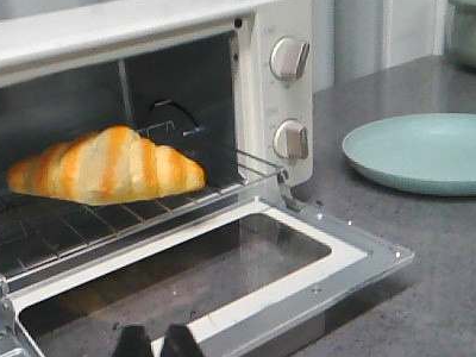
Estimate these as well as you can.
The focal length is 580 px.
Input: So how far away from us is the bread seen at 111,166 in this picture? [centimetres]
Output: 42.4 cm or so.
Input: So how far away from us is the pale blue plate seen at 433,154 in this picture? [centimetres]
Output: 63.6 cm or so.
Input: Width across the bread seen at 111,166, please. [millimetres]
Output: That'd be about 55 mm.
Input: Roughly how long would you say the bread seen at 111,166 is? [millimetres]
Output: Best guess, 143 mm.
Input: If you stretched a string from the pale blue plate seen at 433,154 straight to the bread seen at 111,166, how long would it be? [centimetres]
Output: I get 39.5 cm.
